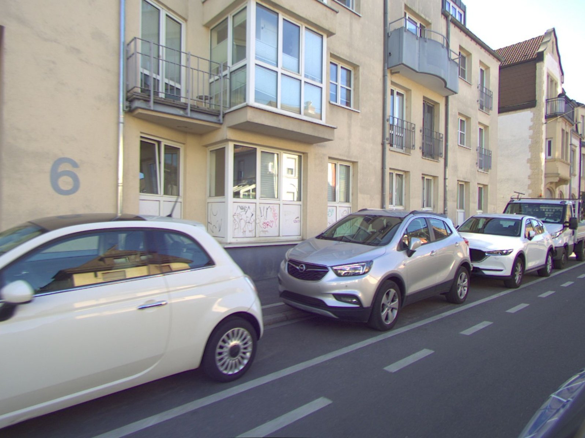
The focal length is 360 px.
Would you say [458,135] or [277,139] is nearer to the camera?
[277,139]

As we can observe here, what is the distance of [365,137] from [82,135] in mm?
7567

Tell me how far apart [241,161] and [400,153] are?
5.26 m

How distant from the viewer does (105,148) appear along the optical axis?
6.27 m

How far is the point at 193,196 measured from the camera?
822cm

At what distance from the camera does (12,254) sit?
2.26 metres

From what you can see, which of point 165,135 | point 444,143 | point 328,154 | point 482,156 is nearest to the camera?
point 165,135

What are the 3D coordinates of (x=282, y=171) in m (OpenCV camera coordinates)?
(-0.26, -1.12, 8.81)

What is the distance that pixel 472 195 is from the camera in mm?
16326

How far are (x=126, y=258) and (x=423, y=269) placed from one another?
4.46 meters

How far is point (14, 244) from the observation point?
2.33 meters

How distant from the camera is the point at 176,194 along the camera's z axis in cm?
792

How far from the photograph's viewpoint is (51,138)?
555 centimetres

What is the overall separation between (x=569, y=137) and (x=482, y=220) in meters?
19.7

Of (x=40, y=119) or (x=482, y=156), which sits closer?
(x=40, y=119)

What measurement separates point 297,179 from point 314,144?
960mm

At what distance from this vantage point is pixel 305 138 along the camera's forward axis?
8954mm

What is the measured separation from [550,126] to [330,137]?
71.6ft

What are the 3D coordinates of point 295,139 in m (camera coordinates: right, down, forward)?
(0.06, -1.85, 8.82)

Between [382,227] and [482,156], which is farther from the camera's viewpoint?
[482,156]

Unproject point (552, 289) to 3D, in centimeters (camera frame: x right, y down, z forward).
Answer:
(557, 146, 817)

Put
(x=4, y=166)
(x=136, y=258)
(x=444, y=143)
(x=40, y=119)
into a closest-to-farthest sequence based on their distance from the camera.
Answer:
1. (x=136, y=258)
2. (x=4, y=166)
3. (x=40, y=119)
4. (x=444, y=143)

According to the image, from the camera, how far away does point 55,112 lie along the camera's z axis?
18.3 feet
